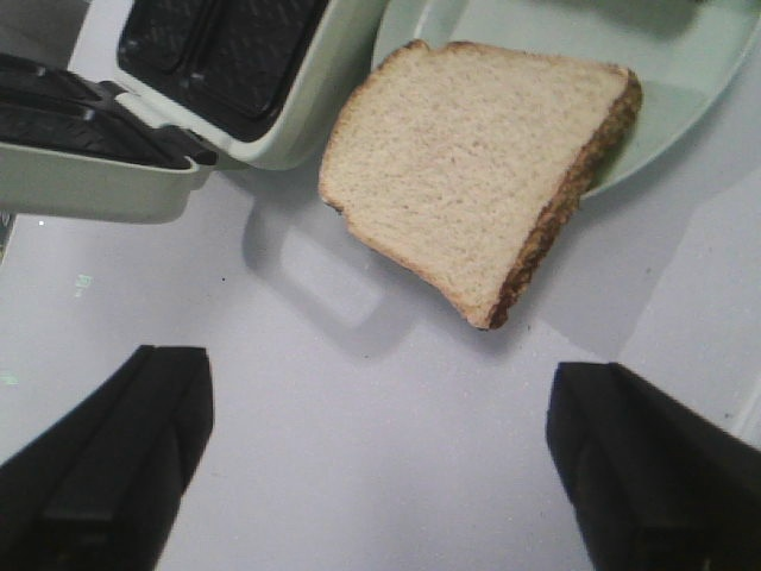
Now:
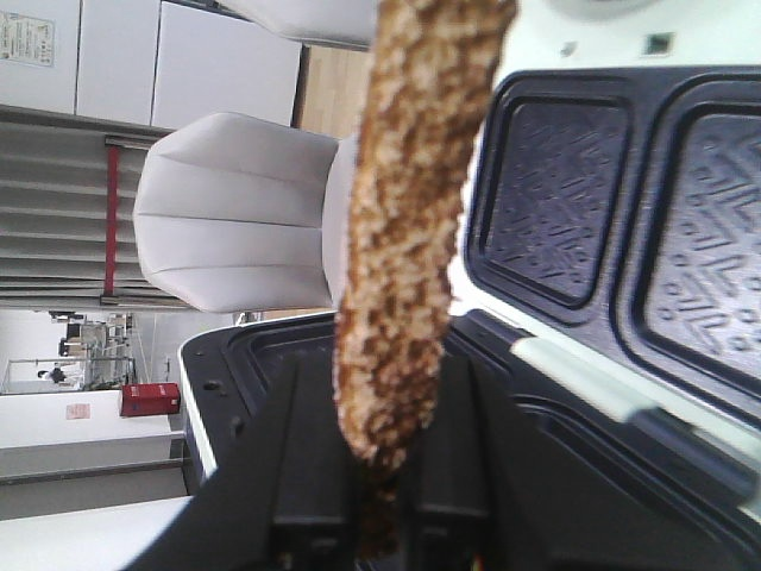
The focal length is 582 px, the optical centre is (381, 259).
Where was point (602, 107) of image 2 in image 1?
out of view
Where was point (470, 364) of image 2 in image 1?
on the gripper
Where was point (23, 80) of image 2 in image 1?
out of view
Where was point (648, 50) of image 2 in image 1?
out of view
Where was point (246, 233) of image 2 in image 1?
out of view
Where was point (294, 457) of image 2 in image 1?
on the gripper
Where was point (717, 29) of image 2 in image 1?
out of view
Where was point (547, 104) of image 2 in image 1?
out of view
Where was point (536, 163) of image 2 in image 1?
out of view
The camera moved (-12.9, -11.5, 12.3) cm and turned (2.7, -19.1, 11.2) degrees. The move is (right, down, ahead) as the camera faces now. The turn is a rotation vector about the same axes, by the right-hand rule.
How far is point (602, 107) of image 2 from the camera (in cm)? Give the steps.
In image 1: out of view, so can't triangulate
Estimated depth ≈ 29.7 cm
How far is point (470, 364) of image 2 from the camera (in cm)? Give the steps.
In image 1: it moves with the camera, so can't triangulate
Estimated depth ≈ 10.4 cm
